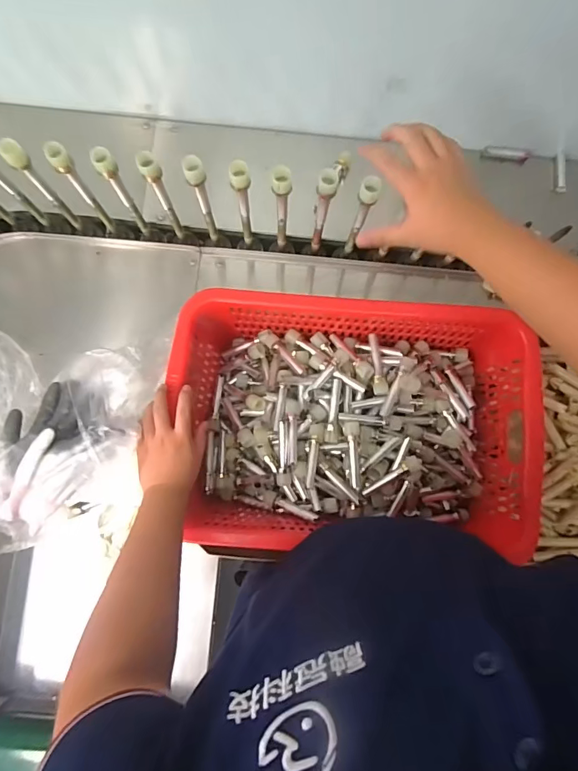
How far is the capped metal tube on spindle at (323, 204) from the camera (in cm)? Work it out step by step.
Opposite edges: (331, 167), (313, 252)
Actual span ≈ 11.4 cm
Apparent span = √((331 - 313)² + (252 - 167)²) = 87 px
Focal length ≈ 440 px
Distance = focal length · actual span / apparent span = 440 · 11.4 / 87 = 57.7 cm
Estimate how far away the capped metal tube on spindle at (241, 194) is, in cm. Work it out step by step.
Opposite edges: (233, 161), (252, 243)
Actual span ≈ 11.1 cm
Apparent span = √((252 - 233)² + (243 - 161)²) = 84 px
Distance = focal length · actual span / apparent span = 440 · 11.1 / 84 = 58.1 cm
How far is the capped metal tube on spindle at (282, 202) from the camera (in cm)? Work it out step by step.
Opposite edges: (282, 166), (281, 251)
Actual span ≈ 11.2 cm
Apparent span = √((282 - 281)² + (251 - 166)²) = 85 px
Distance = focal length · actual span / apparent span = 440 · 11.2 / 85 = 58.0 cm
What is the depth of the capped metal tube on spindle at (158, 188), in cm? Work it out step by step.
Opposite edges: (138, 154), (184, 236)
Actual span ≈ 12.4 cm
Apparent span = √((184 - 138)² + (236 - 154)²) = 94 px
Distance = focal length · actual span / apparent span = 440 · 12.4 / 94 = 58.0 cm
